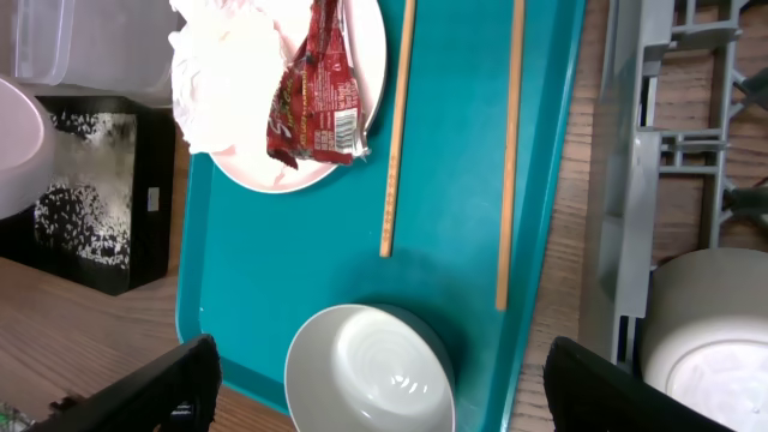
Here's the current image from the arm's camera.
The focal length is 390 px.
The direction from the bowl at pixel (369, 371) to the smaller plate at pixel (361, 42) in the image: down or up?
up
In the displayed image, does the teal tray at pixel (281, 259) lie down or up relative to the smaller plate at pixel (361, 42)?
down
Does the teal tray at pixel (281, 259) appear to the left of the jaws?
yep
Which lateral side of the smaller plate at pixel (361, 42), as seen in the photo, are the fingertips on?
right
